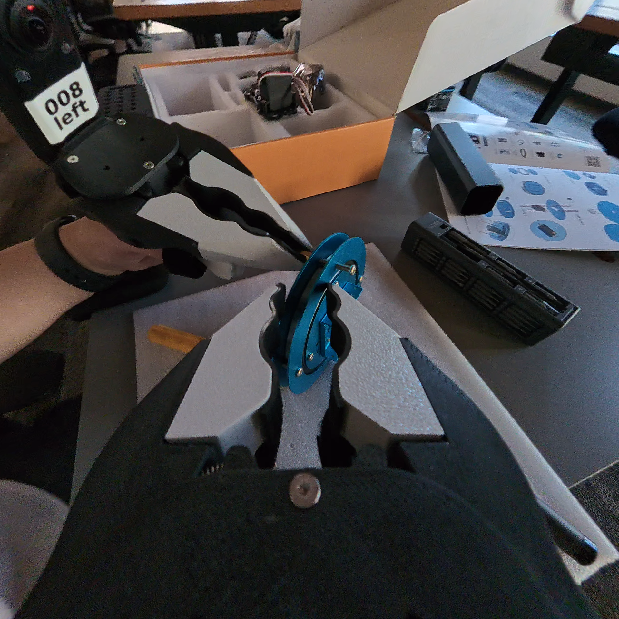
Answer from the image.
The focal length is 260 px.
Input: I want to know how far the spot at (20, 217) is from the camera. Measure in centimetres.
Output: 144.8
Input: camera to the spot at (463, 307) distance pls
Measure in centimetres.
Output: 27.8
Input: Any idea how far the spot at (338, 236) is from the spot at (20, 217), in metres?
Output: 2.127
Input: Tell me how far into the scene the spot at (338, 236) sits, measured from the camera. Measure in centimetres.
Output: 16.6
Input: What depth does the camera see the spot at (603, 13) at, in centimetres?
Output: 83.1
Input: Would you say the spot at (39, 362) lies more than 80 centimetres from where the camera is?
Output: nope
